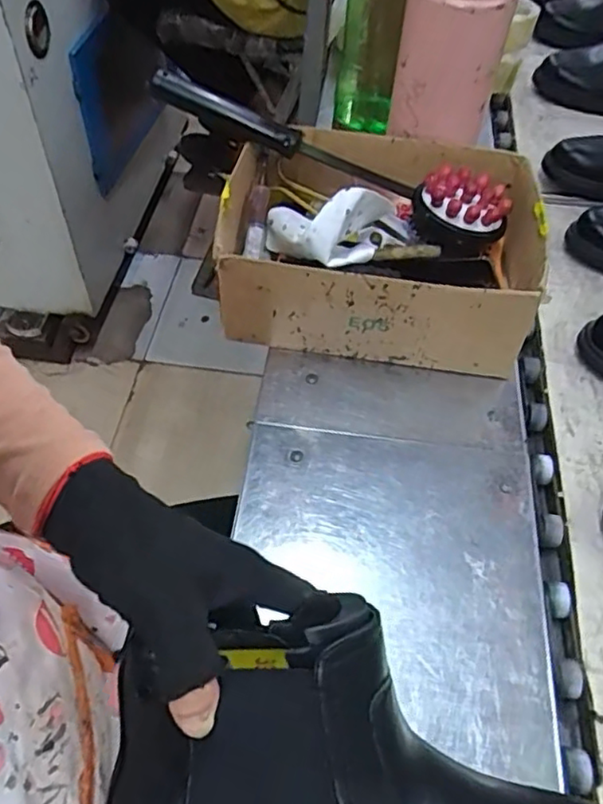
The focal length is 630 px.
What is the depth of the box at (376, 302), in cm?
60.2
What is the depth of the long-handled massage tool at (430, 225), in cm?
59.6
